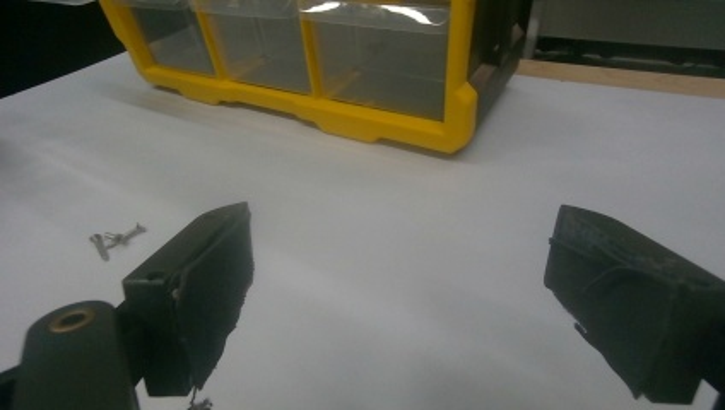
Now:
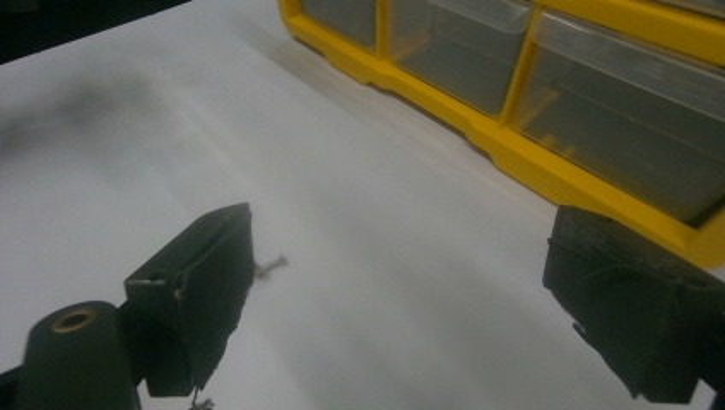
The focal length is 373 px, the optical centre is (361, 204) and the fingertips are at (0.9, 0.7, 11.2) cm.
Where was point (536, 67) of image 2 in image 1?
[318, 42]
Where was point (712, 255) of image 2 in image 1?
[458, 135]
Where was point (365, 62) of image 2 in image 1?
[209, 84]
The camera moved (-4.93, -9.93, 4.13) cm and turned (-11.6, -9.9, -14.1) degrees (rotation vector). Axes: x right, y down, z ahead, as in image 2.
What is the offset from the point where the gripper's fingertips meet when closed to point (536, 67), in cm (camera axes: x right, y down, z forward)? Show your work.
Match in image 1: (318, 42)
Lens distortion: small
Without the rotation = (318, 42) rotated by (11.6, 9.9, 14.1) degrees = (437, -57)
Disparity in y = -57 − 67 = -124 px
Pixels from centre = -57 − 204 = -261 px
Depth = (focal length × move down − pixels from centre × move ahead) ÷ disparity = (373 × (-9.93) − (-261) × 4.13) ÷ (-124) = (-3703.89 − (-1077.93)) ÷ (-124) = -2625.96 ÷ (-124) = 21.2 cm
Right of the camera = (x − centre x) × depth ÷ focal length = (536 − 361) × 21.2 ÷ 373 = 9.9 cm
Down from the camera = (y − centre y) × depth ÷ focal length = (67 − 204) × 21.2 ÷ 373 = -7.8 cm
From the fingertips = (right, down, depth) − fingertips = (9.9, -7.8, 21.2) − (0.9, 0.7, 11.2) = (9.0, -8.5, 10.0) cm
Is that point where the fingertips would close? no
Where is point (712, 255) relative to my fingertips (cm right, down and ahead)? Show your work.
Match in image 1: (458, 135)
Lens distortion: small
Without the rotation = (458, 135) rotated by (11.6, 9.9, 14.1) degrees = (564, 84)
Disparity in y = 84 − 255 = -171 px
Pixels from centre = 84 − 204 = -120 px
Depth = (focal length × move down − pixels from centre × move ahead) ÷ disparity = (373 × (-9.93) − (-120) × 4.13) ÷ (-171) = (-3703.89 − (-495.6)) ÷ (-171) = -3208.29 ÷ (-171) = 18.8 cm
Right of the camera = (x − centre x) × depth ÷ focal length = (712 − 361) × 18.8 ÷ 373 = 17.7 cm
Down from the camera = (y − centre y) × depth ÷ focal length = (255 − 204) × 18.8 ÷ 373 = 2.6 cm
From the fingertips = (right, down, depth) − fingertips = (17.7, 2.6, 18.8) − (0.9, 0.7, 11.2) = (16.8, 1.9, 7.6) cm
Is that point where the fingertips would close? no
